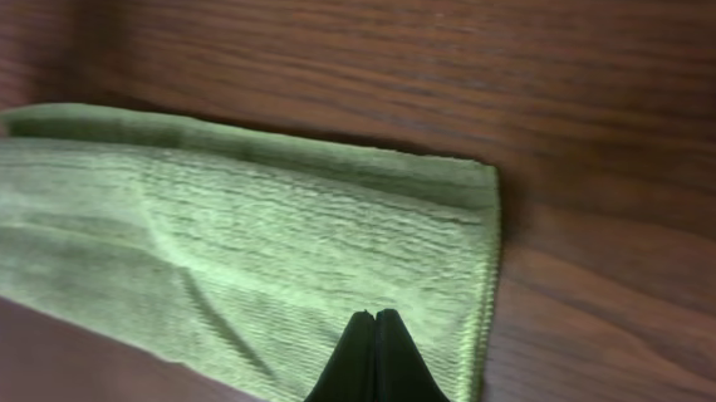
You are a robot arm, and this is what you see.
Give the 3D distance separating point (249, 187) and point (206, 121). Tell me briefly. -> distance from point (249, 187) to point (206, 121) is roughly 2.4 in
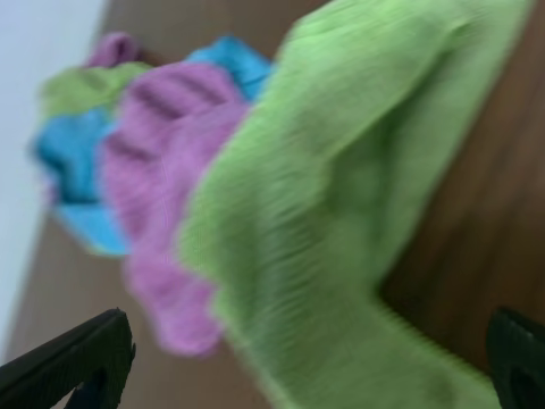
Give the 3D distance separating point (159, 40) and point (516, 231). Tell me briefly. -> distance from point (159, 40) to point (516, 231) is roughly 14.8 in
